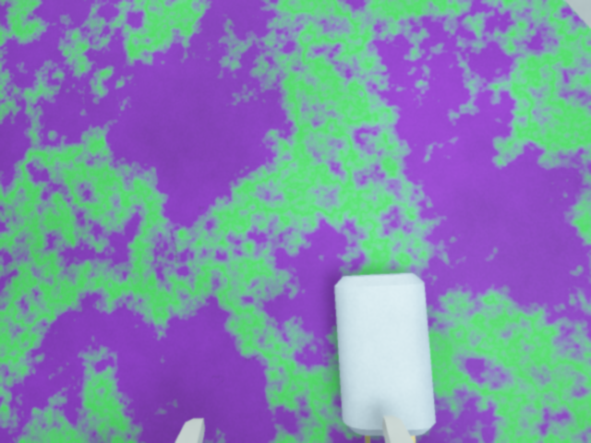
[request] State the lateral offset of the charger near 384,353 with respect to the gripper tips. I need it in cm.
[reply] 2.6 right
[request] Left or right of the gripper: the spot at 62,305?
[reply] left
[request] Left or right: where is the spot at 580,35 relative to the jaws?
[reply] right
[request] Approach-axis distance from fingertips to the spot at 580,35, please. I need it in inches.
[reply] 2.8
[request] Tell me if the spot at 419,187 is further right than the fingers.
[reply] yes
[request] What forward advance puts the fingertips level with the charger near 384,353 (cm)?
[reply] 1.5
